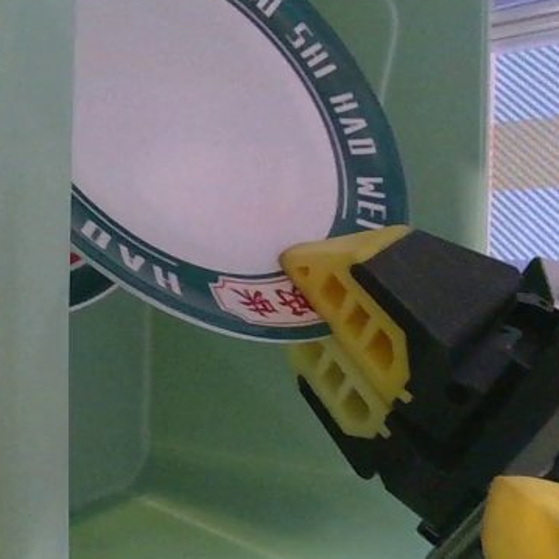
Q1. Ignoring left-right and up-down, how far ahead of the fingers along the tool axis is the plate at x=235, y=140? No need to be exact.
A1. Approx. 6 in

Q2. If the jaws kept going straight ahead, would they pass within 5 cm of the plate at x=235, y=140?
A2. Yes

